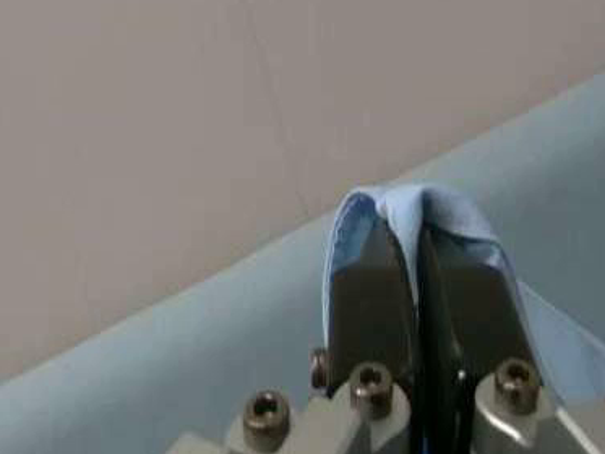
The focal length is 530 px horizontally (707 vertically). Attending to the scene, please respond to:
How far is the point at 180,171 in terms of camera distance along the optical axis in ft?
2.057

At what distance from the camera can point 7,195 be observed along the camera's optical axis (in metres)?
0.608

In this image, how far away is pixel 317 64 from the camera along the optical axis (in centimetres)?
62.5

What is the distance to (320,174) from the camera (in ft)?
2.129

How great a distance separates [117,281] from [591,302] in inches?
21.36

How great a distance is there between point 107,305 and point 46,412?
0.129 metres

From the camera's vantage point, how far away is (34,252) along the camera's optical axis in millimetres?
620

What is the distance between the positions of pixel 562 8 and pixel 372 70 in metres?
0.249

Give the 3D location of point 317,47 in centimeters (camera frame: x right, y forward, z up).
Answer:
(1.9, 62.2, 15.6)

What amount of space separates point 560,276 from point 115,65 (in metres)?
0.514

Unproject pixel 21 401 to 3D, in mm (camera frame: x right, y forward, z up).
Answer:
(-277, 547, -131)

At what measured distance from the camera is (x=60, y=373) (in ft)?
1.820

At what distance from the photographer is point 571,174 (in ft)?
1.788

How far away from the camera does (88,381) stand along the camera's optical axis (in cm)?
54.0

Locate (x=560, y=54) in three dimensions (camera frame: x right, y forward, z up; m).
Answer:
(0.330, 0.650, 0.166)

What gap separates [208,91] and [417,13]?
255 millimetres

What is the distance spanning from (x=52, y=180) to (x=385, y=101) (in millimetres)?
384

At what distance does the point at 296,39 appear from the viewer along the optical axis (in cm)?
61.8
